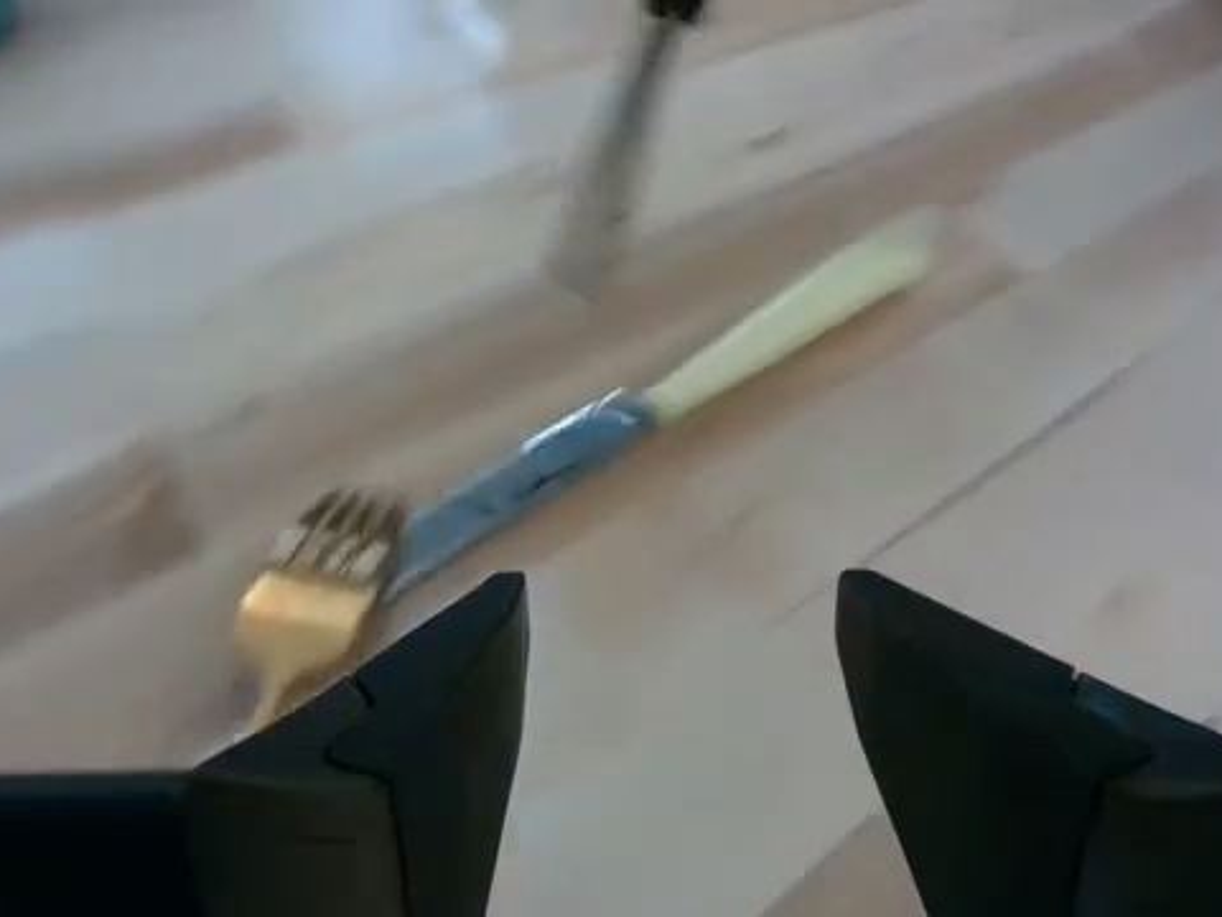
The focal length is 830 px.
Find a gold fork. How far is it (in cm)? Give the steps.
Location: (322, 584)
Edges: (261, 677), (377, 492)
Span in pixels = √((377 − 261)² + (677 − 492)²) = 218 px
Real span ≈ 5.1 cm
Distance = focal length × real span ÷ span in pixels = 830 × 5.1 ÷ 218 = 19.4 cm
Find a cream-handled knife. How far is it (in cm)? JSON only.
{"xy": [882, 263], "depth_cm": 27.4}
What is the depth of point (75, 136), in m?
0.274
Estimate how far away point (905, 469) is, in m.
0.225
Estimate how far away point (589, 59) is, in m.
0.332
